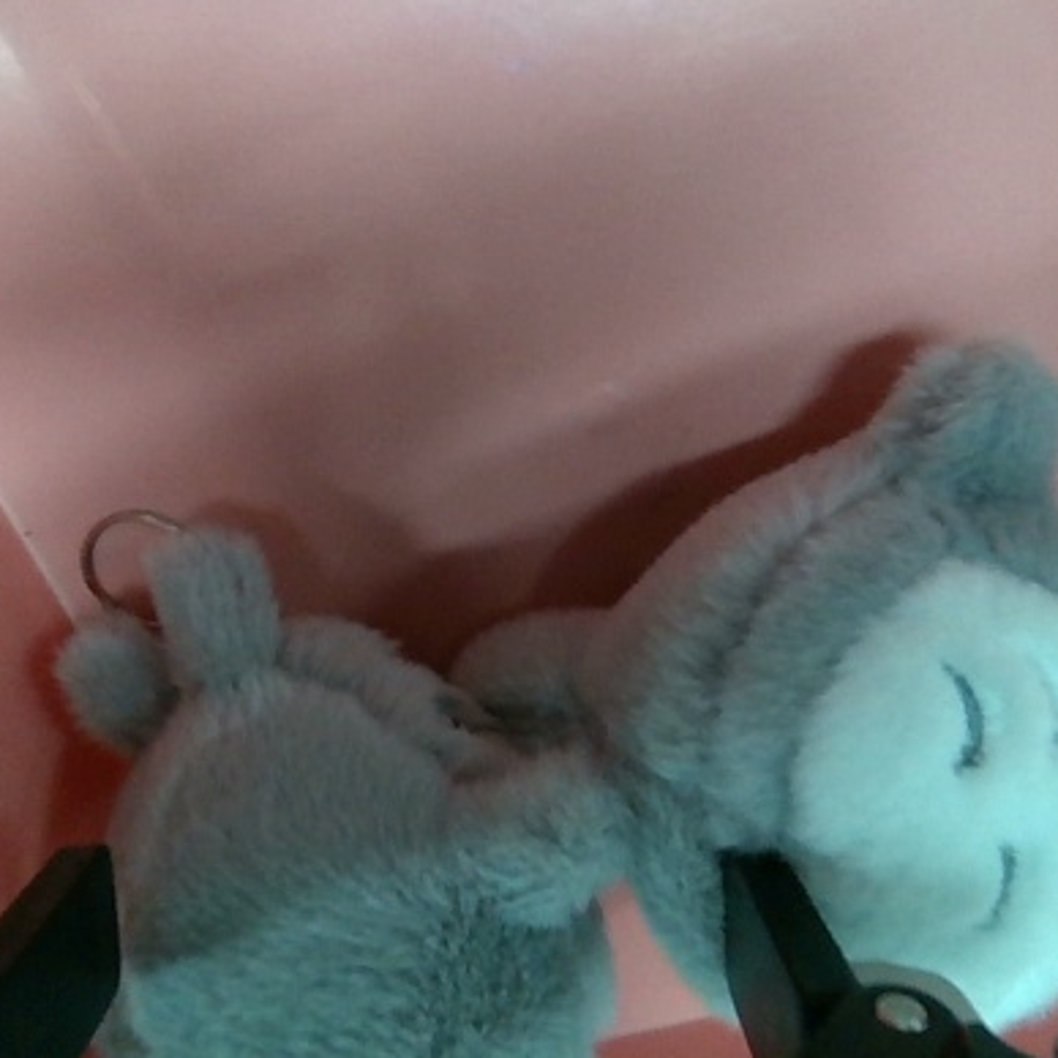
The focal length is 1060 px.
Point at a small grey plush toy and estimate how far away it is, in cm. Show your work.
Location: (879, 677)
Edge pixels: (734, 495), (1054, 999)
Span in the image = sqrt((1054 - 734)**2 + (999 - 495)**2) = 597 px
Actual span ~ 8.0 cm
Depth = focal length * actual span / span in the image = 1060 * 8.0 / 597 = 14.2 cm
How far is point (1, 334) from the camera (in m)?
0.178
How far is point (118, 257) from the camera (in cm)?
17.1
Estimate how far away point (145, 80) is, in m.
0.159
